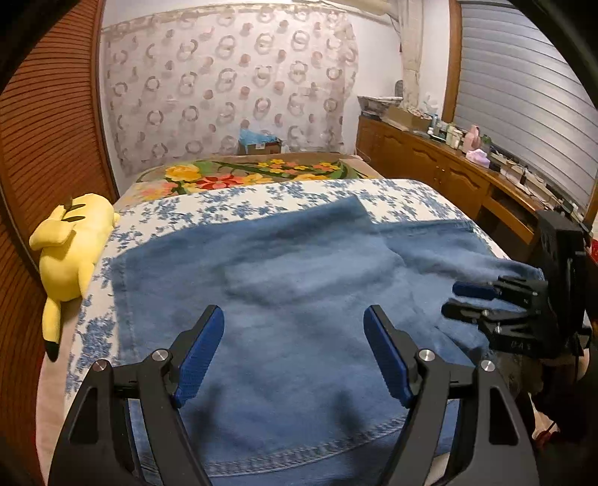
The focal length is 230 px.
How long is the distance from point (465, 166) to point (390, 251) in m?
1.343

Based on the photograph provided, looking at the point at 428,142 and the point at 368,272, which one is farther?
the point at 428,142

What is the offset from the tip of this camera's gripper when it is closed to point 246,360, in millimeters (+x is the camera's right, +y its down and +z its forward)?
(-32, 42, 16)

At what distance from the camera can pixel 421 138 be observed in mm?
1355

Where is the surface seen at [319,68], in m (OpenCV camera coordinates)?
(0.229, -1.602, 1.554)

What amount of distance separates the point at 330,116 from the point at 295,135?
38.7 cm

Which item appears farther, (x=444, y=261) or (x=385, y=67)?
(x=385, y=67)

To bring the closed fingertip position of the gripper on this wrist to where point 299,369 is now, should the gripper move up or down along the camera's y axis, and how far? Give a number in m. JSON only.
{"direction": "down", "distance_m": 0.047}

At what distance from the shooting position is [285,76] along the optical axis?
1566 millimetres

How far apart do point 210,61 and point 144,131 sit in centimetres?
80.3

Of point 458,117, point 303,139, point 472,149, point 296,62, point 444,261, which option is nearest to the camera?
point 444,261

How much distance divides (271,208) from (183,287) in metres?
0.204

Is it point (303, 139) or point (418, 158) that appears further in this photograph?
point (303, 139)

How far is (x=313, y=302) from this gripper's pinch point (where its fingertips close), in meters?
0.055

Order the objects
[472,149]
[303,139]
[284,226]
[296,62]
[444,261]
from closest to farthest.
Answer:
1. [284,226]
2. [444,261]
3. [472,149]
4. [296,62]
5. [303,139]

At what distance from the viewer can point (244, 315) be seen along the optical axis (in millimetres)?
171

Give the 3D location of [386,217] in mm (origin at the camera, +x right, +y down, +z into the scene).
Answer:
(152, -54, 353)

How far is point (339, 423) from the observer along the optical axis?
0.376 ft

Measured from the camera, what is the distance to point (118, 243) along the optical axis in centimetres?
26.8

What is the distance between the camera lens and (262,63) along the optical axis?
1445 mm

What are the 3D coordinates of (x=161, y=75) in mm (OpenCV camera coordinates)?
(-1064, -1417, 1226)

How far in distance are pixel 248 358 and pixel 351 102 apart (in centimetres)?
235.0

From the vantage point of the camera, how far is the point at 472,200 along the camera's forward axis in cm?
103.9

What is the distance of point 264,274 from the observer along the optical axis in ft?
0.630

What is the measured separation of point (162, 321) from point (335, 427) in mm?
150

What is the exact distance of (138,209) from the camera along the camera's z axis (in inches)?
13.25

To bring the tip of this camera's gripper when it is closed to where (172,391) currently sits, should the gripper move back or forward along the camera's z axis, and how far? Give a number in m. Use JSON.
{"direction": "back", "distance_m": 0.075}
